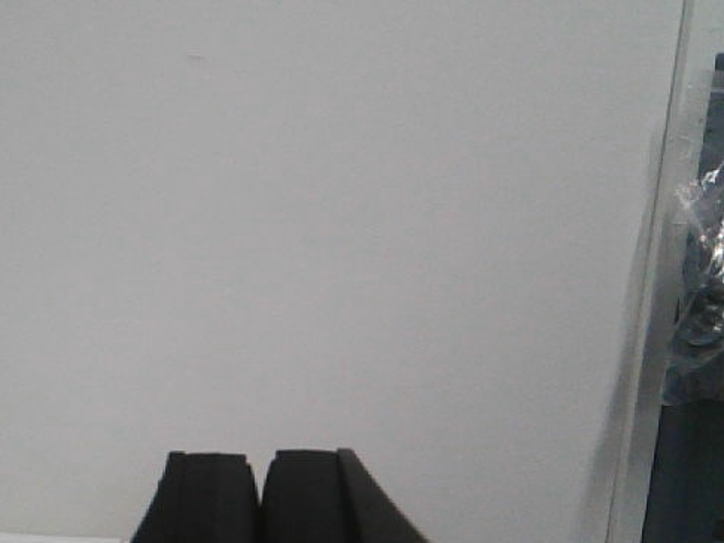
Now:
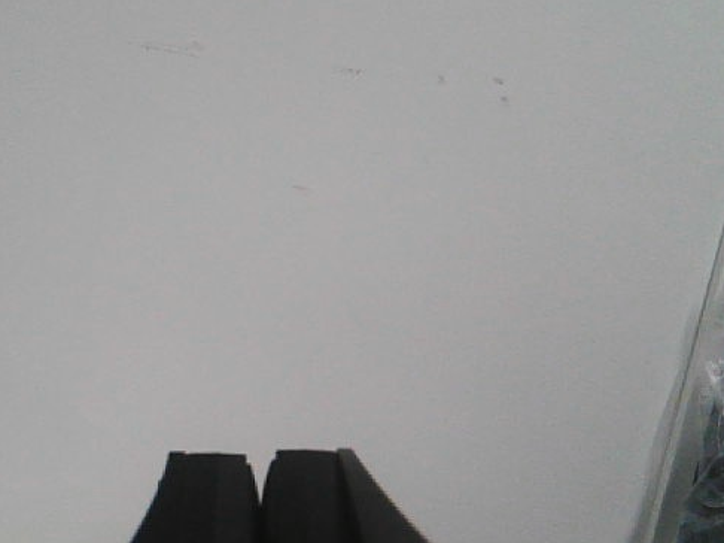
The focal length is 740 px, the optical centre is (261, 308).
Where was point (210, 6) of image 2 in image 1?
out of view
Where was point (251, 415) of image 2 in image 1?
[187, 327]
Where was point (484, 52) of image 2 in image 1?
out of view
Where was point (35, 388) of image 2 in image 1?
out of view
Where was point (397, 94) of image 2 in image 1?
out of view
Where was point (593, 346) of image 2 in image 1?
[551, 190]
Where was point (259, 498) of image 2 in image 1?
on the gripper
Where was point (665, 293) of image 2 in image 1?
[623, 117]
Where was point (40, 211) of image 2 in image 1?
out of view
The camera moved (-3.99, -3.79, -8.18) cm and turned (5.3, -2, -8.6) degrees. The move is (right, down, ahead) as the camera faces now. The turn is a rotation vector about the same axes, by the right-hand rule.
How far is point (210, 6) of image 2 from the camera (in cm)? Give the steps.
In image 1: out of view, so can't triangulate
Depth ≈ 71.9 cm
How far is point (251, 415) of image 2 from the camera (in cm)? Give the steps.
In image 1: (187, 327)
Lens distortion: small
Corrected for the turn = (187, 327) rotated by (-5.3, 2, 8.6) degrees = (205, 386)
Disparity in x = 205 - 251 = -46 px
Pixels from centre = 205 - 261 = -56 px
Depth = (focal length · move right - pixels from centre · move ahead) / disparity = (740 · (-3.99) - (-56) · (-8.18)) / (-46) = (-2952.6 - 458.08) / (-46) = -3410.68 / (-46) = 74.1 cm
